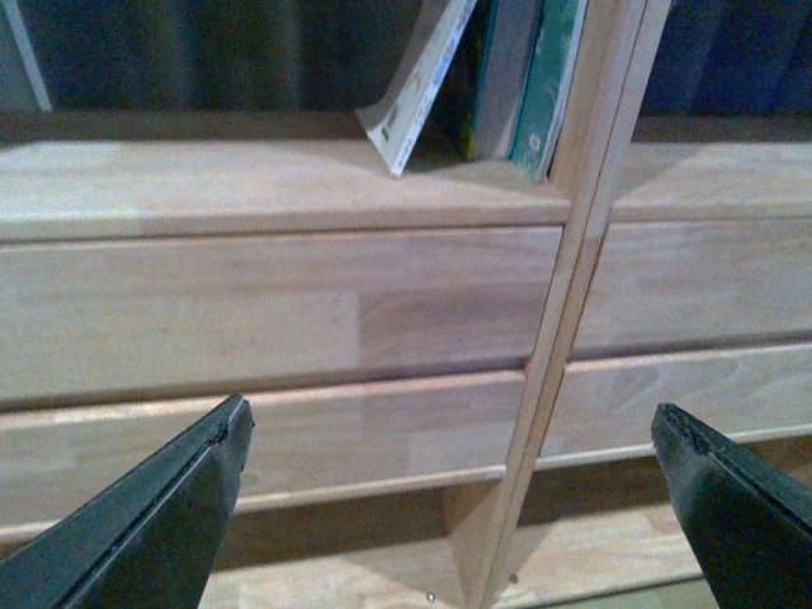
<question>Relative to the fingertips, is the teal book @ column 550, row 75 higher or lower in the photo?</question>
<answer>The teal book @ column 550, row 75 is higher in the photo.</answer>
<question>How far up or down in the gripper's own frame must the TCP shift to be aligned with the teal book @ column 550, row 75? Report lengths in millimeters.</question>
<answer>Move the gripper 34mm up.</answer>
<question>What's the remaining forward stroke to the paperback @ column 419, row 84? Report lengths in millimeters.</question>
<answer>About 352mm.</answer>
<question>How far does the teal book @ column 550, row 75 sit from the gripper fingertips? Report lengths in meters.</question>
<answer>The teal book @ column 550, row 75 is 0.351m away.</answer>
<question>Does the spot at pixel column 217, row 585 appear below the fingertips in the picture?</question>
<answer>Yes.</answer>
